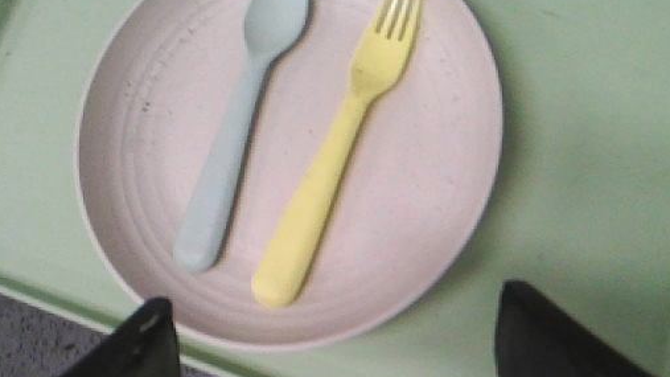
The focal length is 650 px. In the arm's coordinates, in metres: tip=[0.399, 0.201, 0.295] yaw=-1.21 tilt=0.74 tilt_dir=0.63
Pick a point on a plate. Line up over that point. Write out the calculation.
Plate: at (418, 183)
Spot straight below the gripper: (441, 371)
Error right in the picture ≈ -0.004 m
Error up in the picture ≈ 0.082 m
Picture right, in the arm's axes = (cos(yaw), sin(yaw)) = (cos(-1.21), sin(-1.21)) = (0.353, -0.936)
Picture up, in the arm's axes = (-sin(yaw), cos(yaw)) = (0.936, 0.353)
Move = error right * picture right + error up * picture up = -0.004 * (0.353, -0.936) + 0.082 * (0.936, 0.353) = (0.075, 0.033) m
Target = tip + move = (0.399, 0.201) + (0.075, 0.033) = (0.474, 0.234) m
Length of the move = sqrt(0.075^2 + 0.033^2) = 0.082 m
Lined up to begin with (within 0.02 m)? 0.082 >= 0.02, so no
